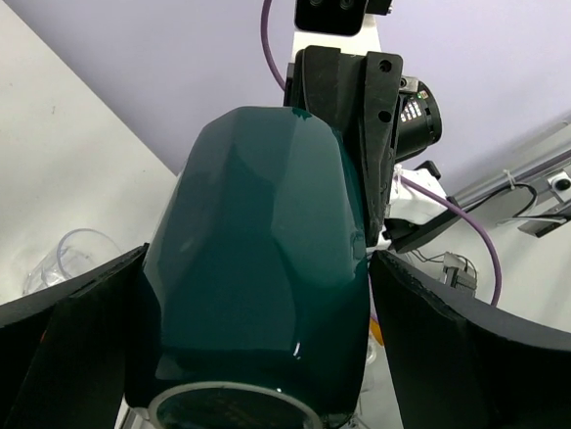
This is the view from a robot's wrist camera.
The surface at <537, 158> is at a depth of 76.1 centimeters.
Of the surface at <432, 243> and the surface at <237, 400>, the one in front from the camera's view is the surface at <237, 400>.
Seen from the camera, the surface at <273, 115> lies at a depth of 15.6 centimeters.
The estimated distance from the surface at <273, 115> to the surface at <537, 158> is 79.1 centimeters.
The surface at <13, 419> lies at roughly 7.0 centimeters from the camera.
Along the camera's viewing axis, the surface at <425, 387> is 9.4 centimeters out.
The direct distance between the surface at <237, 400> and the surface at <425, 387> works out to 4.7 centimeters.
